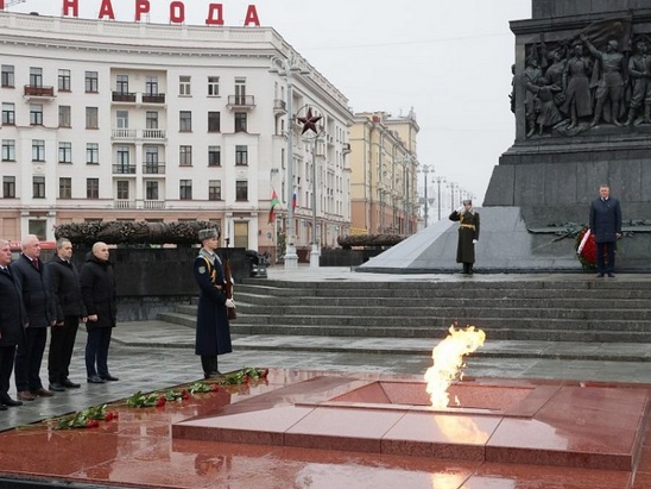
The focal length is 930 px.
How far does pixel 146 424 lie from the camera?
306 inches

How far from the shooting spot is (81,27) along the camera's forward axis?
66.1m

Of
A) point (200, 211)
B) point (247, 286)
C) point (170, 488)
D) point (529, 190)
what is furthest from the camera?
point (200, 211)

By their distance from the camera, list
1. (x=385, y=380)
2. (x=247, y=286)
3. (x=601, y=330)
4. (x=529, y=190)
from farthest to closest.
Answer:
(x=529, y=190) > (x=247, y=286) > (x=601, y=330) > (x=385, y=380)

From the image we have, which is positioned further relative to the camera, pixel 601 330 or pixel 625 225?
pixel 625 225

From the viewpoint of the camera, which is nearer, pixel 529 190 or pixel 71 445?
pixel 71 445

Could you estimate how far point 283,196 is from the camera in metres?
73.4

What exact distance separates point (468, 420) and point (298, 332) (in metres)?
8.98

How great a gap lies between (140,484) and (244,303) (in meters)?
12.2

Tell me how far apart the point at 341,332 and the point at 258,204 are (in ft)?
180

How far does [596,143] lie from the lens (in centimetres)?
2279

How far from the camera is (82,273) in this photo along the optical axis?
11.0 metres

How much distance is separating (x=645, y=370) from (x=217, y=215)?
5956cm

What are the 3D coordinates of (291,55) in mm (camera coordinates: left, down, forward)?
(2632, -14620, 72092)

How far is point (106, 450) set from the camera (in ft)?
22.1

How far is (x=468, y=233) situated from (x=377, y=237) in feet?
77.8

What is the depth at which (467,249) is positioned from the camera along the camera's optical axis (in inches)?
760

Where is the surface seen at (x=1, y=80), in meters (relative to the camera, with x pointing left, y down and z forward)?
(22.51, -11.42, 63.66)

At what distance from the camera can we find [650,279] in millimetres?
16663

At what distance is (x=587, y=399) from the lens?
7.96m

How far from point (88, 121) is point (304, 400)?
62331mm

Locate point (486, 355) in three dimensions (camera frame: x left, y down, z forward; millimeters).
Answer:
(-2187, 1506, 12807)

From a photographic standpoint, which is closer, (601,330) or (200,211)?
(601,330)
